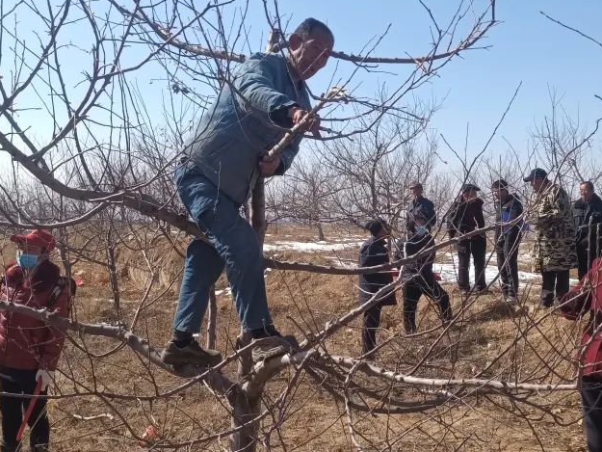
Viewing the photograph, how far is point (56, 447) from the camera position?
5.19m

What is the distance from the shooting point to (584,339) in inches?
126

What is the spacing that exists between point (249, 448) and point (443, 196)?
3.69 metres

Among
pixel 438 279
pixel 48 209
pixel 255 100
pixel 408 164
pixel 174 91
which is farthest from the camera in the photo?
pixel 408 164

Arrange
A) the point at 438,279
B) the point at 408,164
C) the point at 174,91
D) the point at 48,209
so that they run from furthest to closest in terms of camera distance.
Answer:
the point at 408,164, the point at 48,209, the point at 438,279, the point at 174,91

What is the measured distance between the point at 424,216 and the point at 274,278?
8.50 m

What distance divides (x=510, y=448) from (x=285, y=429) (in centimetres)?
191

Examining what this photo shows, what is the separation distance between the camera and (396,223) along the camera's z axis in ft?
12.7

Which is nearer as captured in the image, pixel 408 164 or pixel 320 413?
pixel 320 413

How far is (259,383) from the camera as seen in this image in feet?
10.0

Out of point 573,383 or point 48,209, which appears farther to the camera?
point 48,209

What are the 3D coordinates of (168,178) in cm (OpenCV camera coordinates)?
(-69, -25, 346)

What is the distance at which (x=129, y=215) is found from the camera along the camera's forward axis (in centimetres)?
362

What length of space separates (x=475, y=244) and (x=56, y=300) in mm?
5954

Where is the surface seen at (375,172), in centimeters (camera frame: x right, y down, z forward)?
(42, -29, 352)

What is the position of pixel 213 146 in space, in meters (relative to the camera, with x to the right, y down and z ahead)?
(-0.34, -0.31, 2.58)

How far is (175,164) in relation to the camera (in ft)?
9.72

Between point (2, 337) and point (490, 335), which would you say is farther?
point (490, 335)

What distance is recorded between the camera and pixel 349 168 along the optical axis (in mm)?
4302

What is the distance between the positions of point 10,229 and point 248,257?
1.55m

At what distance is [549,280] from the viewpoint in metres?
8.08

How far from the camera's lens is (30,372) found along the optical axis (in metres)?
4.50

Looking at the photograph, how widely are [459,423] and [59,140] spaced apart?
4358 mm
